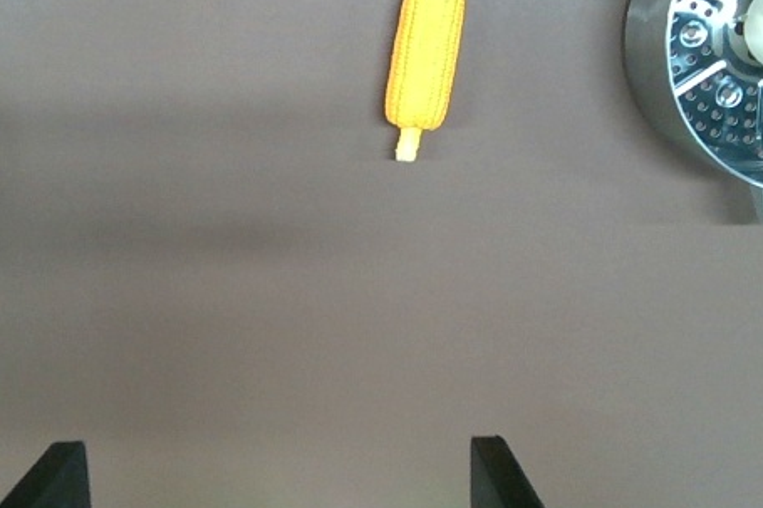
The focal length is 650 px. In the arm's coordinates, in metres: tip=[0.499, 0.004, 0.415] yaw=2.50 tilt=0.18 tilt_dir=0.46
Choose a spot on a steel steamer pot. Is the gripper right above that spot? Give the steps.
Steel steamer pot: at (664, 59)
Where the gripper would land: (346, 150)
Error right in the picture ≈ 0.222 m
Error up in the picture ≈ 0.080 m
Picture right, in the arm's axes = (cos(yaw), sin(yaw)) = (cos(2.50), sin(2.50)) = (-0.801, 0.598)
Picture up, in the arm's axes = (-sin(yaw), cos(yaw)) = (-0.598, -0.801)
Move = error right × picture right + error up × picture up = 0.222 × (-0.801, 0.598) + 0.080 × (-0.598, -0.801) = (-0.226, 0.069) m
Goal = tip + move = (0.499, 0.004) + (-0.226, 0.069) = (0.273, 0.073) m
Length of the move = √((-0.226)² + 0.069²) = 0.236 m
Lined up (within 0.02 m)? 0.236 ≥ 0.02, so no
